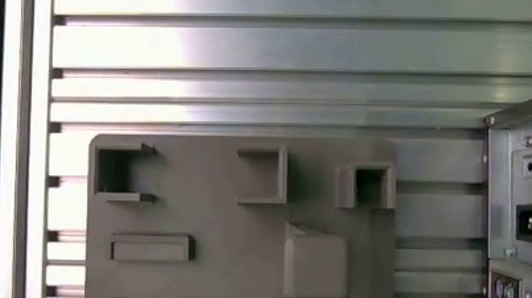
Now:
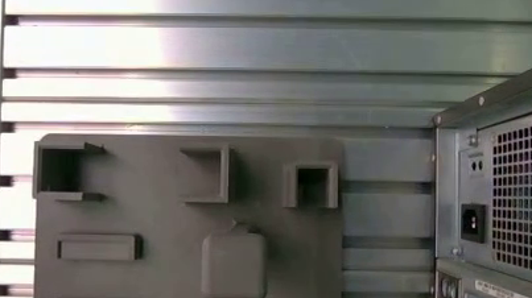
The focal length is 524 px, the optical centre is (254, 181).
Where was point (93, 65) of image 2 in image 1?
[142, 65]
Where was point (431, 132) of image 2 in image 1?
[481, 133]
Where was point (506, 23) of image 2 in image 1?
out of view
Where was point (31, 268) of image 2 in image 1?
[81, 269]
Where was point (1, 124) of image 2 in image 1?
[51, 124]
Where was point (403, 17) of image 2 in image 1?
[453, 18]
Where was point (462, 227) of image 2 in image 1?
[517, 228]
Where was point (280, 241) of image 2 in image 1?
hidden
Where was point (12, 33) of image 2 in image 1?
[60, 33]
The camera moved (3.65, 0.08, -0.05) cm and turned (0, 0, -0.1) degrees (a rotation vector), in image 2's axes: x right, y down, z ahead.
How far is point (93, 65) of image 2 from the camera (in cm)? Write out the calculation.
Match in image 1: (142, 65)
Lens distortion: small
Corrected for the turn = (142, 65) rotated by (0, 0, 0.1) degrees = (142, 65)
Shift in x = 142 - 93 = 49 px
Pixels from centre = 142 - 254 = -112 px
Depth = (focal length × move right - pixels from centre × move ahead) / shift = (524 × 3.65 - (-112) × (-0.05)) / 49 = (1912.6 - 5.6) / 49 = 1907 / 49 = 38.9 cm
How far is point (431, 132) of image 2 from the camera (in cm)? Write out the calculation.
Match in image 1: (481, 133)
Lens distortion: small
Corrected for the turn = (481, 133) rotated by (0, 0, 0.1) degrees = (481, 133)
Shift in x = 481 - 431 = 50 px
Pixels from centre = 481 - 254 = 227 px
Depth = (focal length × move right - pixels from centre × move ahead) / shift = (524 × 3.65 - 227 × (-0.05)) / 50 = (1912.6 - (-11.35)) / 50 = 1923.95 / 50 = 38.5 cm
